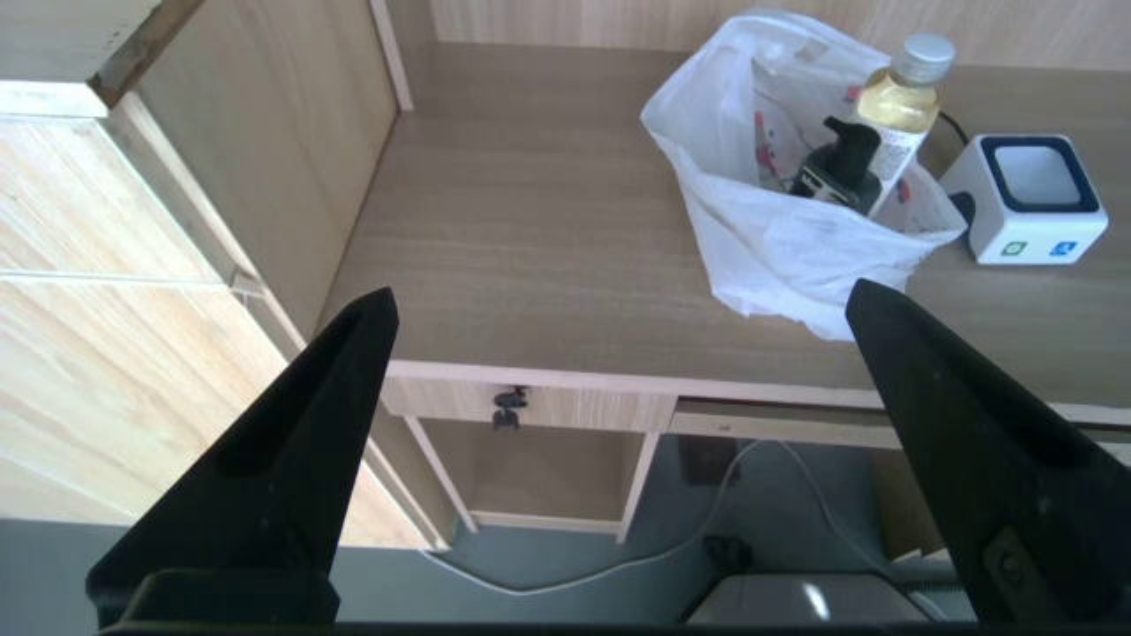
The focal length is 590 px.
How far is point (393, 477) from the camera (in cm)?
72.4
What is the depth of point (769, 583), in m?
1.021
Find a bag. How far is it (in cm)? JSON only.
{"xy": [736, 113], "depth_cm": 58.5}
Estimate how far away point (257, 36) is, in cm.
37.8
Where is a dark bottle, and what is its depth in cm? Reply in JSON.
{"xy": [838, 182], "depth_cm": 45.6}
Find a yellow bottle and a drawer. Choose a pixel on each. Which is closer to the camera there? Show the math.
Yellow bottle: pixel (896, 105), depth ≈ 44.4 cm
Drawer: pixel (417, 398), depth ≈ 54.9 cm
Comparison: 44.4 < 54.9
Answer: yellow bottle
